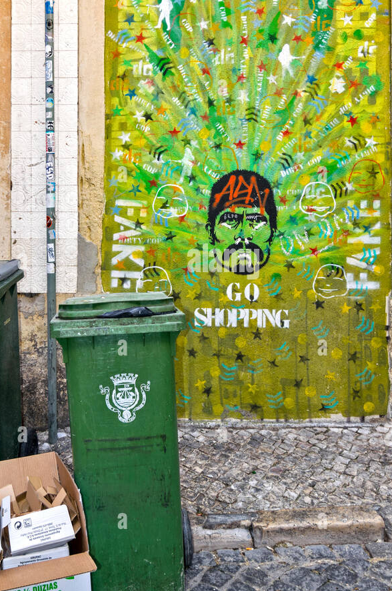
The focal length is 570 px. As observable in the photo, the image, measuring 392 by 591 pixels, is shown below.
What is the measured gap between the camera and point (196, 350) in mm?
5071

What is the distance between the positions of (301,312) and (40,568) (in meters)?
3.18

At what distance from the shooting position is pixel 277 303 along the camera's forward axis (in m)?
5.01

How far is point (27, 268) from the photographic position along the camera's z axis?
16.7 feet

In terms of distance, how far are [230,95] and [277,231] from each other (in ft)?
4.16

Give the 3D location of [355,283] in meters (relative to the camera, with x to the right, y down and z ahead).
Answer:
(1.41, -0.10, 4.97)

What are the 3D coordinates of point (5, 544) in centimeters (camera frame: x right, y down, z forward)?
(-81, 106, 247)

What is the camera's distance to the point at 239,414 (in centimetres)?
506

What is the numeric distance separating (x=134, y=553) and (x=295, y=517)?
3.67 feet

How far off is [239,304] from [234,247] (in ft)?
1.68

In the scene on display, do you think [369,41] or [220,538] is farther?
[369,41]

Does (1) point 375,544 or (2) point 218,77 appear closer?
(1) point 375,544

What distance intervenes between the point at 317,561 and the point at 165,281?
269cm

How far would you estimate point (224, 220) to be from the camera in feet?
16.5

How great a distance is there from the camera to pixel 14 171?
506 cm

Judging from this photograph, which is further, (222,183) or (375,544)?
(222,183)

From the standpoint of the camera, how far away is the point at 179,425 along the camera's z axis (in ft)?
16.7

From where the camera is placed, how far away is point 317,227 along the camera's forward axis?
16.3 feet

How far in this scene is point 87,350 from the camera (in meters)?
2.64

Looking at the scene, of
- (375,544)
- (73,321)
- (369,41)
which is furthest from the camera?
(369,41)

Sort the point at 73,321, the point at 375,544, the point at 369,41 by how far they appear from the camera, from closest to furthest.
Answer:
the point at 73,321 → the point at 375,544 → the point at 369,41

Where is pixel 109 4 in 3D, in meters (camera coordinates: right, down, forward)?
(-0.76, -2.55, 5.00)

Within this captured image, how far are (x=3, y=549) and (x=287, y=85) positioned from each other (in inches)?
164
